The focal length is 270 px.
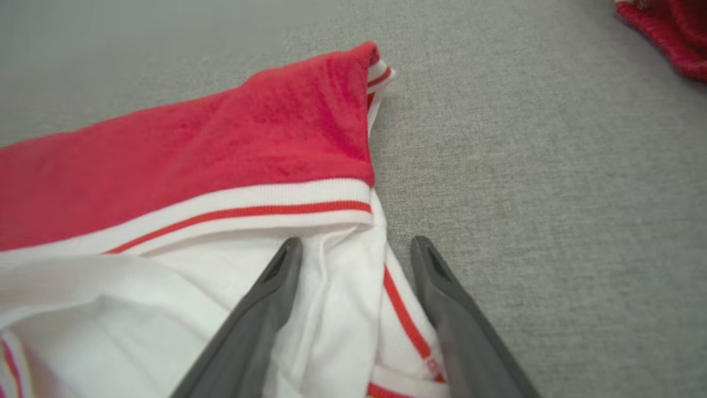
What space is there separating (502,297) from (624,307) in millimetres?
35

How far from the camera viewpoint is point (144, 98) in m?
0.18

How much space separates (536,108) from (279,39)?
175 millimetres

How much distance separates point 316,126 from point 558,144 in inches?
3.91

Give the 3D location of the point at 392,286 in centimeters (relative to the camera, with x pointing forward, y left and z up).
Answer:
(8.8, -1.3, -2.1)

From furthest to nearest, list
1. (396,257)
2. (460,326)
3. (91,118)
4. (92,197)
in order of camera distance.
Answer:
(91,118)
(92,197)
(396,257)
(460,326)

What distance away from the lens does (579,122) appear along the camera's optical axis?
0.11 metres

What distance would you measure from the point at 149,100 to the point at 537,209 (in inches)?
8.97

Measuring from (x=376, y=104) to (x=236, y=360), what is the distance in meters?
0.12

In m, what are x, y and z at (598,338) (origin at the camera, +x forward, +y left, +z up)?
(0.074, -0.071, -0.034)

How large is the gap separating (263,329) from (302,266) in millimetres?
29

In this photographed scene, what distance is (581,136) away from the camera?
0.354 feet

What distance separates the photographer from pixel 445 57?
0.15 m

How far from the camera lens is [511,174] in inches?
4.07

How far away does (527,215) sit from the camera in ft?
0.31

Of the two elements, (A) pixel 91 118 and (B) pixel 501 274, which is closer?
(B) pixel 501 274

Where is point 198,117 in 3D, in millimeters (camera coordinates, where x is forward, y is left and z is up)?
(129, 73, 49)

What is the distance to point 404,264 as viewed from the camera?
0.310 ft

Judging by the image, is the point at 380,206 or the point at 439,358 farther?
the point at 380,206

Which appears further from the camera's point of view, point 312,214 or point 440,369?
point 312,214

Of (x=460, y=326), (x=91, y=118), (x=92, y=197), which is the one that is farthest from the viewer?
(x=91, y=118)

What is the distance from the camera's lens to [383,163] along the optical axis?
114 millimetres

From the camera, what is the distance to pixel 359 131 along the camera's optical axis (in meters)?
0.11
